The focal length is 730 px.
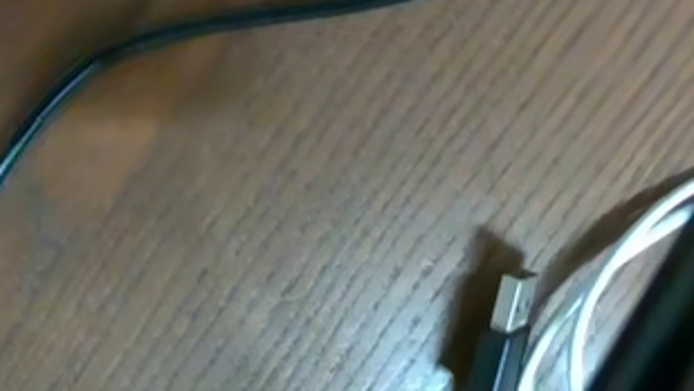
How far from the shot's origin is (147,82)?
0.490ft

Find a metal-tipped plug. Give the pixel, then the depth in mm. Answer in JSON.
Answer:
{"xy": [508, 317], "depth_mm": 162}

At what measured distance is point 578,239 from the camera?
0.164 metres

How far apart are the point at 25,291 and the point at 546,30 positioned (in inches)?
4.83

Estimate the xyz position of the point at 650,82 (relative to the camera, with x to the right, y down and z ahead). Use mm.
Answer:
(67, -25, 159)

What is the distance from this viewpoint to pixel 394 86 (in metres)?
0.154

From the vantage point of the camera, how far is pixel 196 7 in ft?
0.485

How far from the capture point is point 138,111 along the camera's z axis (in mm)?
150

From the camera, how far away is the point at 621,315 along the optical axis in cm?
16.8

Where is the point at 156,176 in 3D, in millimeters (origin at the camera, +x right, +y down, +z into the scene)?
(-39, -4, 152)

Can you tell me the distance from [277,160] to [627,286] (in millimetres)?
86

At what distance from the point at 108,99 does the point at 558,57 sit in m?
0.094

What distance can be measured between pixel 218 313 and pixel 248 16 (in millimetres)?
63

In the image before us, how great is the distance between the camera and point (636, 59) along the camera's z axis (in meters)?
0.158

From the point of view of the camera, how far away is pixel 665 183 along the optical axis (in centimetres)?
16.3
